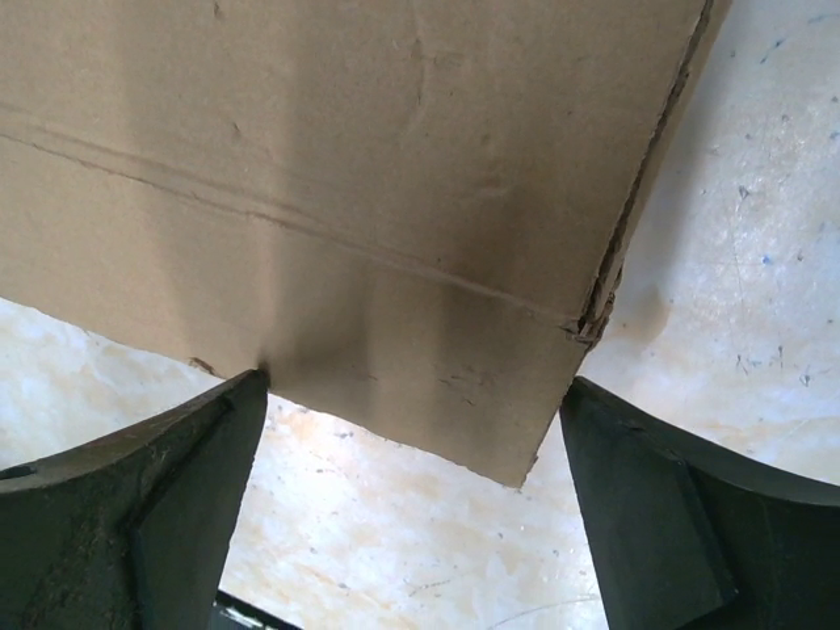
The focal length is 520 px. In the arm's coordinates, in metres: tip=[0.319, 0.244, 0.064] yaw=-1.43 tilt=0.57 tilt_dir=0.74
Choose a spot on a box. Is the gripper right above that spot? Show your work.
Box: pixel (374, 200)
Where the gripper would land: (407, 388)
Gap right in the picture ≈ 0.001 m
Gap up in the picture ≈ 0.058 m
Picture right, in the arm's axes = (cos(yaw), sin(yaw)) = (cos(-1.43), sin(-1.43)) = (0.140, -0.990)
Picture up, in the arm's axes = (-sin(yaw), cos(yaw)) = (0.990, 0.140)
Move = gap right × picture right + gap up × picture up = 0.001 × (0.140, -0.990) + 0.058 × (0.990, 0.140) = (0.058, 0.007) m
Goal = tip + move = (0.319, 0.244) + (0.058, 0.007) = (0.377, 0.251) m
Distance to move = √(0.058² + 0.007²) = 0.058 m
Lined up (within 0.02 m)? 0.058 ≥ 0.02, so no
